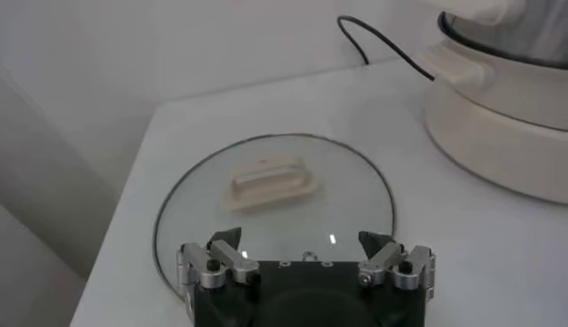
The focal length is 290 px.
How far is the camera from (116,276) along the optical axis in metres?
0.31

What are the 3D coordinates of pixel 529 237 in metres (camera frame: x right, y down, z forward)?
(0.238, 0.071, 0.282)

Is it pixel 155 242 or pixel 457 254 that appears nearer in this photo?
pixel 457 254

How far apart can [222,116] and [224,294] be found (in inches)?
16.60

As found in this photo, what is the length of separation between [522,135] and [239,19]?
18.33 inches

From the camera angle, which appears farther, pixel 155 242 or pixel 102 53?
pixel 102 53

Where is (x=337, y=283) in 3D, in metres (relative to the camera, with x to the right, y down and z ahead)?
(0.026, 0.060, 0.147)

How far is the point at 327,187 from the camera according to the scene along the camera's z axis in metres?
0.36

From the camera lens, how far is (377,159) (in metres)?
0.39

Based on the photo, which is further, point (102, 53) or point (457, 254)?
point (102, 53)

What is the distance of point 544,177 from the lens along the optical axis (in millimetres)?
291

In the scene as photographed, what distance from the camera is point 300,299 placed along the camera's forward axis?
13.4cm

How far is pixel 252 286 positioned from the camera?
145mm

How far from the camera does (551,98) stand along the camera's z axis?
0.837ft

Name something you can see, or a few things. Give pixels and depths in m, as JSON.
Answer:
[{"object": "lid", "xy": [271, 208], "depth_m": 0.339}]

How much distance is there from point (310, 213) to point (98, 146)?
0.54m

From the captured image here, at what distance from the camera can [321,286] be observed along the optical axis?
144 mm

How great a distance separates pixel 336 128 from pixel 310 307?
356mm
